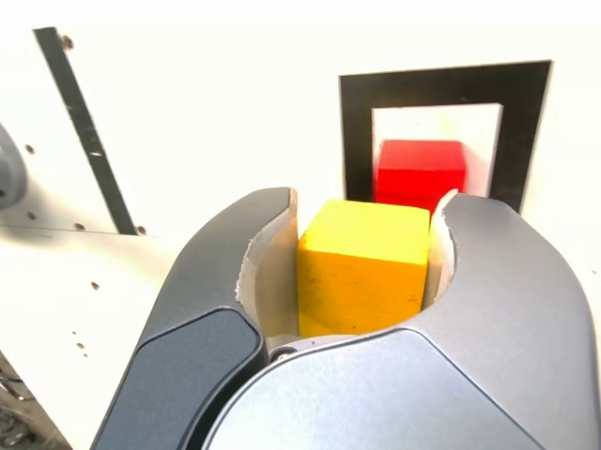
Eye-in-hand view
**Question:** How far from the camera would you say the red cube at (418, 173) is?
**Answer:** Approx. 16.0 centimetres.

